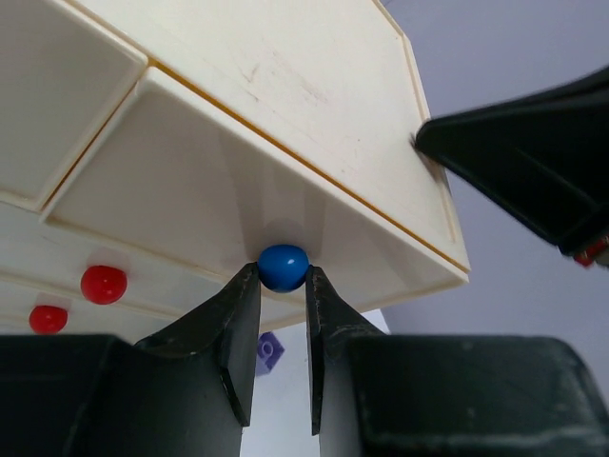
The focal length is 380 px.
Which is nearer to us in this shot, the point at (413, 254) or the point at (204, 433)?
the point at (204, 433)
From the camera, how far is the point at (186, 270), in inches?
~6.0in
Estimate the real-world distance between the point at (202, 120) and the point at (413, 254). Give it in inches.
~3.7in
What distance is the point at (211, 258) from the camera at, in inches?
~5.8in
Guess how far the point at (193, 334) is from the lens. Give it in inches.
~3.1in
